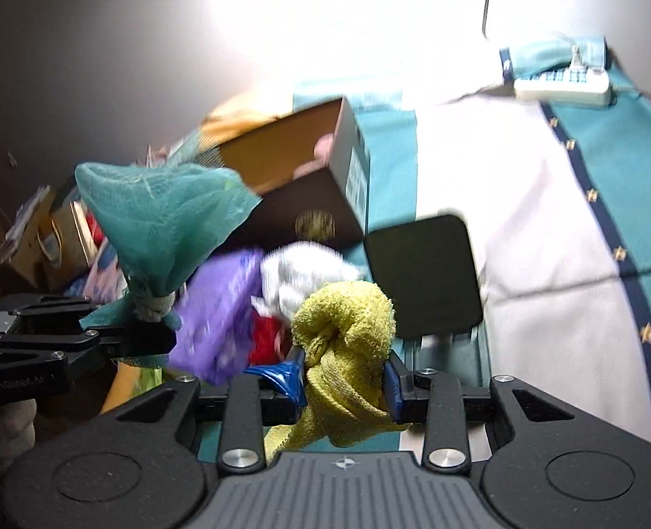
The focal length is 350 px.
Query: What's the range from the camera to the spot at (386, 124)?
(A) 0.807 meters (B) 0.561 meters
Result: (B)
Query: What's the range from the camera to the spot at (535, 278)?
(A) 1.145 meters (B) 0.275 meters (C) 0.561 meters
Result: (B)
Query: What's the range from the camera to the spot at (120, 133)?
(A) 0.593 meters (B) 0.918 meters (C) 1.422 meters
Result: (B)
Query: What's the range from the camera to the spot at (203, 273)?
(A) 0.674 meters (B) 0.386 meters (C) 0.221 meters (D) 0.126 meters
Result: (B)
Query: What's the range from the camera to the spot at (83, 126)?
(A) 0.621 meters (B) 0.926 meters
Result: (B)
